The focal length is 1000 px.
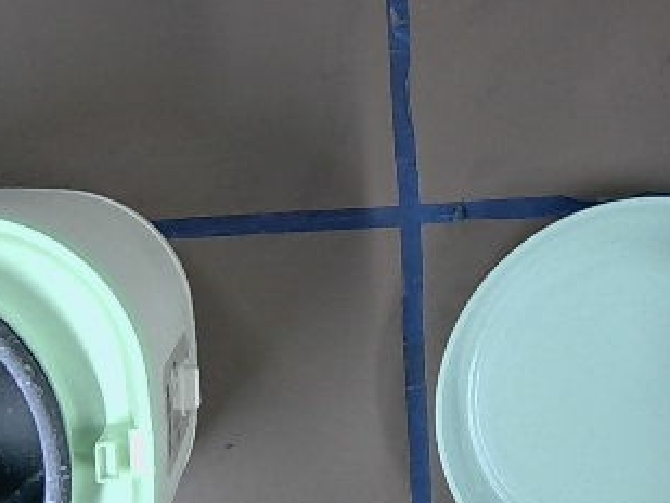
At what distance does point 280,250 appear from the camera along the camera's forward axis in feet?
1.572

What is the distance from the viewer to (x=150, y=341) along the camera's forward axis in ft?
1.115

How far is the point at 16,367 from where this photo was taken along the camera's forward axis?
30.4 cm

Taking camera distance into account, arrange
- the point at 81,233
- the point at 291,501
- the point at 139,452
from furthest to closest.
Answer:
1. the point at 291,501
2. the point at 81,233
3. the point at 139,452

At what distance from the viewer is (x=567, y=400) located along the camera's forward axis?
0.477 meters

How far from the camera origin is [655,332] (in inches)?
18.61

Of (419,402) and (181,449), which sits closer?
(181,449)

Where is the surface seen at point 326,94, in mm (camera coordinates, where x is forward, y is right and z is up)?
(467, -4, 73)

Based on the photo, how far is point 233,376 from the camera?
19.28 inches

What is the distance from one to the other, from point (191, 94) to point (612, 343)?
9.06 inches

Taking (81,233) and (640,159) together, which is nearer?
(81,233)

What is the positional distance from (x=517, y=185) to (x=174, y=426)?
0.657ft

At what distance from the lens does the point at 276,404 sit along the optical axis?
49.2 centimetres

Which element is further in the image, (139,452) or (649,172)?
(649,172)

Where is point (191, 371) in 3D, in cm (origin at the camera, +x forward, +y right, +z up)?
(40.1, -5.7, -4.8)

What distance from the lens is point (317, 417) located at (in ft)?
1.615

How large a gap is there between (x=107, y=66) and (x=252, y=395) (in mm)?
172

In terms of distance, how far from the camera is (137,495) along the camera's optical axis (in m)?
0.320

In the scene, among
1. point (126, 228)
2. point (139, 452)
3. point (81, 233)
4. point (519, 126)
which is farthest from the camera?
point (519, 126)

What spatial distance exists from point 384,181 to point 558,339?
11.1cm

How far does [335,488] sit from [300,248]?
0.122m

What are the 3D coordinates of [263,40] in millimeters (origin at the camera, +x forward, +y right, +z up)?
(463, -33, 98)
